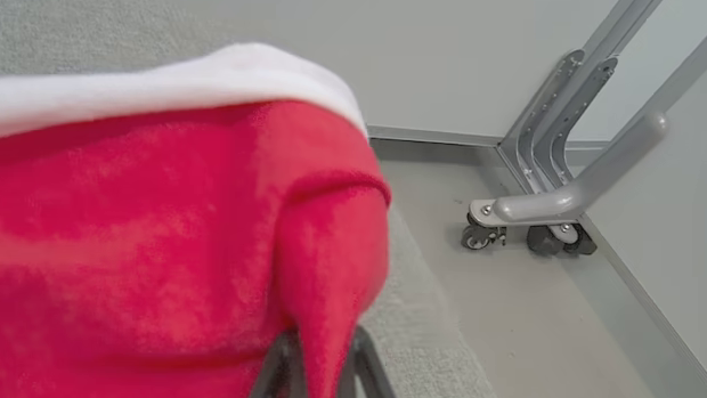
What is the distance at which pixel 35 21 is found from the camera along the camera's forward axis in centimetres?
22.8

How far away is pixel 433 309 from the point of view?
0.617 feet

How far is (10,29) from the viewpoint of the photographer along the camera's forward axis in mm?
217

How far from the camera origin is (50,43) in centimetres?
21.9
